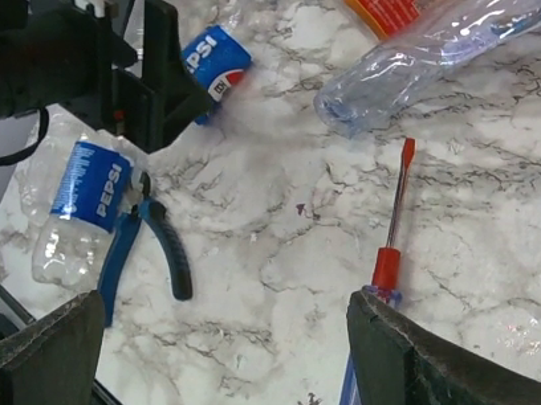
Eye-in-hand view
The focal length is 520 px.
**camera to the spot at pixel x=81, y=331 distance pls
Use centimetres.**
About 12 centimetres from the camera.

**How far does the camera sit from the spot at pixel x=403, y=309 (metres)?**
Around 0.31 metres.

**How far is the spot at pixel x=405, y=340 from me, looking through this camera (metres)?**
That's 0.10 metres.

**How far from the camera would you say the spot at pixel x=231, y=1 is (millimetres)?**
531 millimetres, roughly.

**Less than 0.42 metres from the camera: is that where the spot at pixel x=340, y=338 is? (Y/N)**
Y

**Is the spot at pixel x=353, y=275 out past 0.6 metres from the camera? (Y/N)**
N

